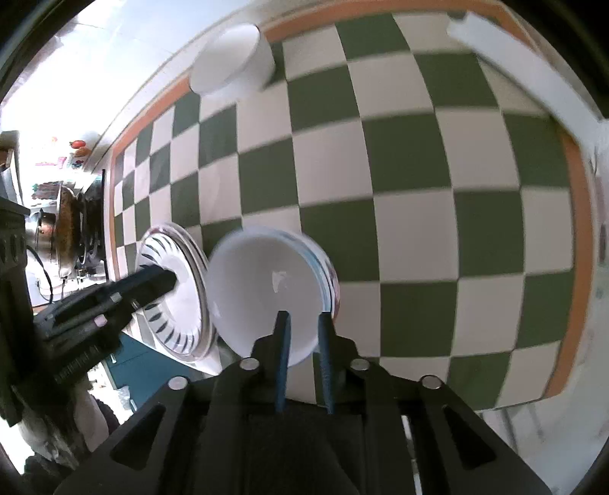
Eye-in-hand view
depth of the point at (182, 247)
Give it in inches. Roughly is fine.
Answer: About 10 in.
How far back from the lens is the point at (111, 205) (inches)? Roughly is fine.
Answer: About 18 in.
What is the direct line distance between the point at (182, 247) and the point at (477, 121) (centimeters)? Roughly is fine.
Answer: About 35 cm.
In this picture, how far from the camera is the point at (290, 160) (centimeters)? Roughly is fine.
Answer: About 23 cm.
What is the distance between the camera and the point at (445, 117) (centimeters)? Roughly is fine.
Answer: About 16 cm.
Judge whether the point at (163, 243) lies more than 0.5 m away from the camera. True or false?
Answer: False.
